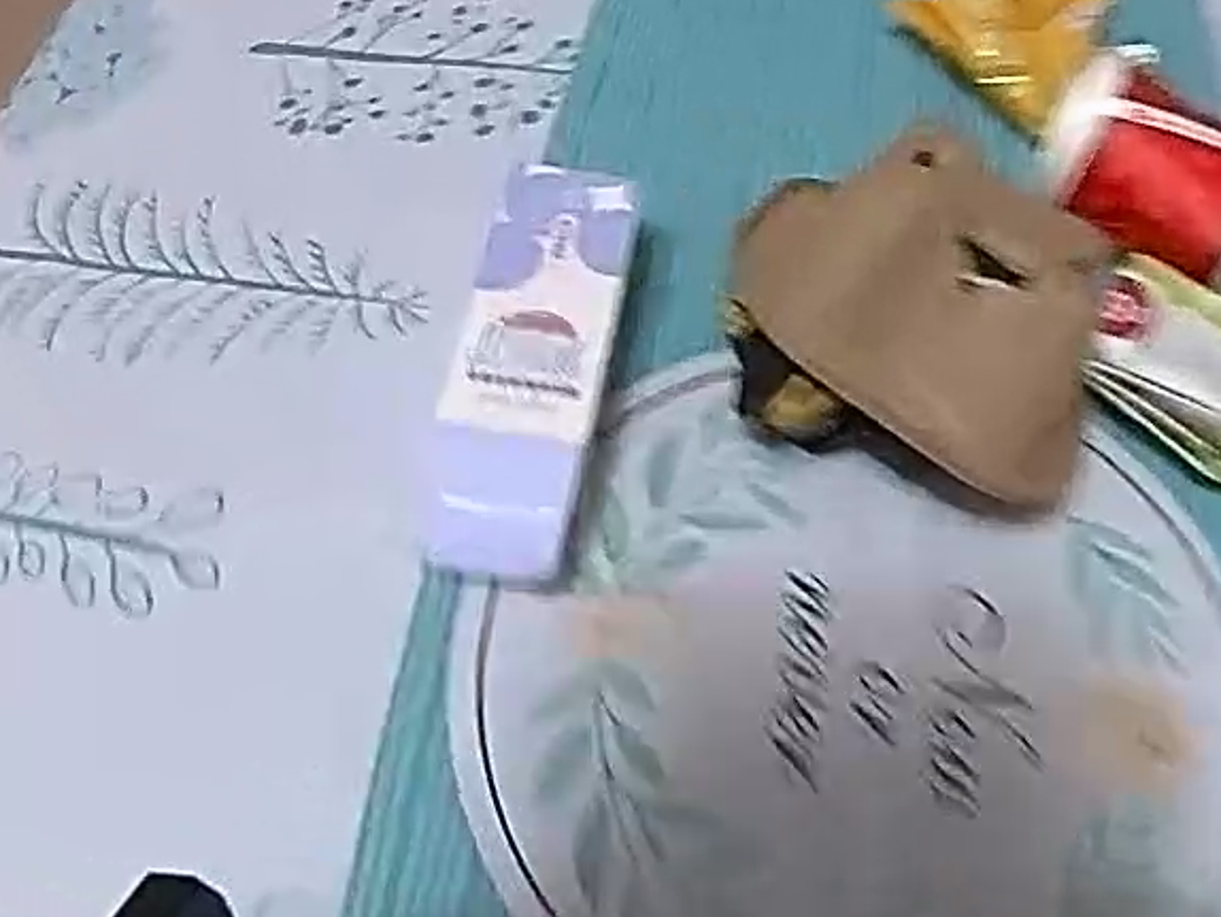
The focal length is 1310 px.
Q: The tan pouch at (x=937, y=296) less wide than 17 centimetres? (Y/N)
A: Y.
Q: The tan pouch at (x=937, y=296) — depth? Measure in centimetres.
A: Somewhere near 28.7 centimetres.
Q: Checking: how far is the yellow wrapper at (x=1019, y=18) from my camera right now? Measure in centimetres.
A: Its depth is about 40.9 centimetres.
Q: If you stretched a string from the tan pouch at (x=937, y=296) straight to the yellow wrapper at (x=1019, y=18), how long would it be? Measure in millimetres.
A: approx 179 millimetres
